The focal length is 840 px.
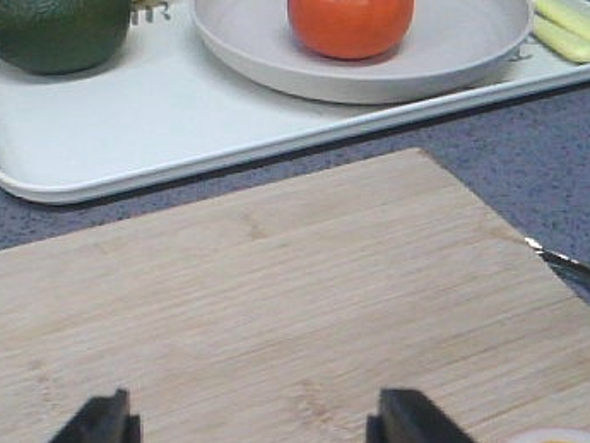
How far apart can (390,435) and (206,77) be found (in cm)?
38.2

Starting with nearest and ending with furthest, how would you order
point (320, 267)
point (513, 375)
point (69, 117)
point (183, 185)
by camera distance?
point (513, 375)
point (320, 267)
point (183, 185)
point (69, 117)

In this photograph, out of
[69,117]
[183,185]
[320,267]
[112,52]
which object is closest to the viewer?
[320,267]

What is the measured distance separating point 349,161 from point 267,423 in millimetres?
176

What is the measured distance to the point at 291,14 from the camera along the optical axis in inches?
18.52

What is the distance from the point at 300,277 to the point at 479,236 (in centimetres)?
7.6

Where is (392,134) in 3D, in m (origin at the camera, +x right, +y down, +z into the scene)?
(0.050, -0.044, 0.433)

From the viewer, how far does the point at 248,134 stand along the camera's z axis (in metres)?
0.424

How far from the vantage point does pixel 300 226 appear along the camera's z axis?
0.346 metres

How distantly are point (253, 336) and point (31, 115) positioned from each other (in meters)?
0.205

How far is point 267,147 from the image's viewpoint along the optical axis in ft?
1.324

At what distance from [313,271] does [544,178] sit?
13.8cm

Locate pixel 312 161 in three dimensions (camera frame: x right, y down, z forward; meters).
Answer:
(0.008, -0.029, 0.408)

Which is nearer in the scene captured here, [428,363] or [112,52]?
[428,363]

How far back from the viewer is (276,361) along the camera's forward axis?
0.286 meters

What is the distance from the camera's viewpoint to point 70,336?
0.955 ft

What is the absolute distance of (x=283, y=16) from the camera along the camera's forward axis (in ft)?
1.753

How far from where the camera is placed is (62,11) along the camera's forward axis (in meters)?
0.427

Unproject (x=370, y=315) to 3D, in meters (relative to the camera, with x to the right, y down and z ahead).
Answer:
(0.027, 0.034, 0.305)

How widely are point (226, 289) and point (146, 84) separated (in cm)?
18.8

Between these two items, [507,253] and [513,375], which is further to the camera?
[507,253]

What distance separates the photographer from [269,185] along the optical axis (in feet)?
1.211

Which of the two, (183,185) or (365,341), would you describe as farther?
(183,185)
